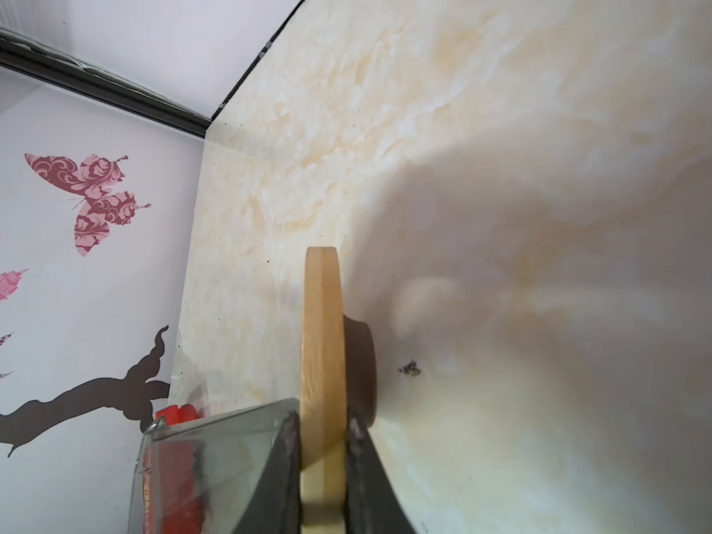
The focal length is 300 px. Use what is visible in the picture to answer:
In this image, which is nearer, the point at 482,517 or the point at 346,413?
the point at 346,413

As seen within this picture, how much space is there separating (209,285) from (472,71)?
402 mm

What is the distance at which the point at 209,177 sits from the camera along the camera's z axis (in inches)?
19.17

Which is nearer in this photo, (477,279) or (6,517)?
(477,279)

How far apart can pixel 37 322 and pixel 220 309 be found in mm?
378

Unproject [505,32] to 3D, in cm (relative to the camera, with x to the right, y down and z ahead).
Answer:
(6.3, -9.4, 13.2)

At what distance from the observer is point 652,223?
9.6 cm

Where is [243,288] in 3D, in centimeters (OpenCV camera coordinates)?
(-12.6, 2.1, 31.9)

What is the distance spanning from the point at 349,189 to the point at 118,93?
0.58 m

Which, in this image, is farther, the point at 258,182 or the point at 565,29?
the point at 258,182

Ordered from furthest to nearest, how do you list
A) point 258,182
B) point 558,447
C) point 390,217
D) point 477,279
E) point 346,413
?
1. point 258,182
2. point 390,217
3. point 477,279
4. point 558,447
5. point 346,413

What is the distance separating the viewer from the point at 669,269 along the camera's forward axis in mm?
93

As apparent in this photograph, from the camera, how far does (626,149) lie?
101 millimetres

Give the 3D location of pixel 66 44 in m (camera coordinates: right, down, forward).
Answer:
(-0.465, -0.335, 0.414)

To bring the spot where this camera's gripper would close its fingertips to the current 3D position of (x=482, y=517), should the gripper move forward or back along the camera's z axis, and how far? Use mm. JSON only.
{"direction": "forward", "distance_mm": 25}

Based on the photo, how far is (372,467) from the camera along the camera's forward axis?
0.218 ft

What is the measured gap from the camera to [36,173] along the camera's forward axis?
0.44m

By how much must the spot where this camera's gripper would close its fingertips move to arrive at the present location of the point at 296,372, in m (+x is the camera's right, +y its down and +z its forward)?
(-0.034, 0.027, 0.128)

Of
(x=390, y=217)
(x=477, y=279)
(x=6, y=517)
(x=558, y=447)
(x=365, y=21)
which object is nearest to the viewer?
(x=558, y=447)

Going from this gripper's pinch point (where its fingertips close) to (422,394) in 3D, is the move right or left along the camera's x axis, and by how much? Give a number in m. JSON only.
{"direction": "right", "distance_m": 0.041}

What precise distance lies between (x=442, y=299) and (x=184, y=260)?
0.61 meters

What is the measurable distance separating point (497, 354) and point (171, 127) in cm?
69.5

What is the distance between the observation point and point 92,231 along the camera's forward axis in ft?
1.62

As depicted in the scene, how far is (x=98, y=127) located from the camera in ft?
1.61

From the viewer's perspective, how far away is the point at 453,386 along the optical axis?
5.26 inches

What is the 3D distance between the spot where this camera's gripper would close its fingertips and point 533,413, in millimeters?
74

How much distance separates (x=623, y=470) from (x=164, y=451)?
17.9cm
